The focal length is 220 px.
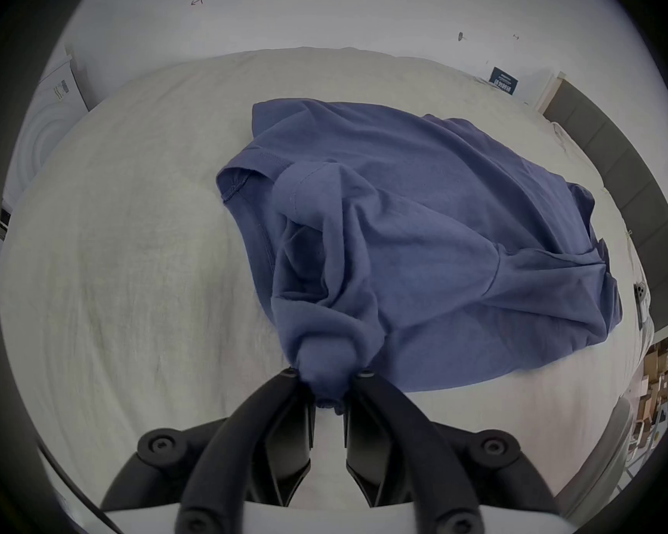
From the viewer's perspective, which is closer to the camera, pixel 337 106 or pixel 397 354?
pixel 397 354

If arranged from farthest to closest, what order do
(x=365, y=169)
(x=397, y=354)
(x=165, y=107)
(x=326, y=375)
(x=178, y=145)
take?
(x=165, y=107) > (x=178, y=145) > (x=365, y=169) > (x=397, y=354) > (x=326, y=375)

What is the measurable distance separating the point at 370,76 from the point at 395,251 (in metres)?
0.414

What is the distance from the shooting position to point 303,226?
12.7cm

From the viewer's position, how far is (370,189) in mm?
132

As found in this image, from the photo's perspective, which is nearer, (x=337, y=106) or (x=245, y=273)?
(x=245, y=273)

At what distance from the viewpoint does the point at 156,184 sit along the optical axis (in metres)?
0.154

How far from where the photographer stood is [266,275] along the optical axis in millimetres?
131

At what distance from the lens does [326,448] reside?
97 millimetres

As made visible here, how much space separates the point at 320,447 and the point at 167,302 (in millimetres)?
133

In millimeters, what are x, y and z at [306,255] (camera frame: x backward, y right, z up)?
(-126, -16, 7)

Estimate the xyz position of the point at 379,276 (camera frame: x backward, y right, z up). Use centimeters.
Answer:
(-12.9, 2.7, -0.6)

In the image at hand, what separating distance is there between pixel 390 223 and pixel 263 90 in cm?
30.3

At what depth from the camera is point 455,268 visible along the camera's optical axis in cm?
13.6

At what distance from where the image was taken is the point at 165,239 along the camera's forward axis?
135 mm

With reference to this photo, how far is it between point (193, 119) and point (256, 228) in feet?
0.730

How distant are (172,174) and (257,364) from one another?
18.8cm

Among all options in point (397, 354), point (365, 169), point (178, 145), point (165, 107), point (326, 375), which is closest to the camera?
point (326, 375)

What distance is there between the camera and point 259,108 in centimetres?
16.5

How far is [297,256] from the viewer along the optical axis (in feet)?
0.412

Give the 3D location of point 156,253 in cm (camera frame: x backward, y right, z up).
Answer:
(-13.0, -13.4, 1.0)

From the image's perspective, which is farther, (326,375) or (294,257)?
(294,257)

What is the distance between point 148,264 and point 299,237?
12.0cm
